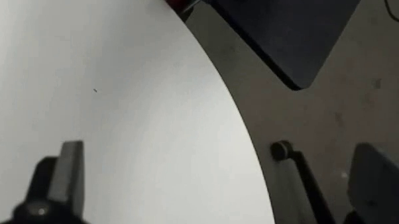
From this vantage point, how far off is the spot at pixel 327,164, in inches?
76.4 in

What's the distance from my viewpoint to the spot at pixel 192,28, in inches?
66.7 in

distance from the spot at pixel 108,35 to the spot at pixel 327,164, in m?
1.551 m

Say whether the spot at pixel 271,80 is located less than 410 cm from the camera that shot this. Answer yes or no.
yes

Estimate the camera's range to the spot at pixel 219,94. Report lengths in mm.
601 mm

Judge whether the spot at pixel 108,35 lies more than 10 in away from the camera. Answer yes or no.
yes

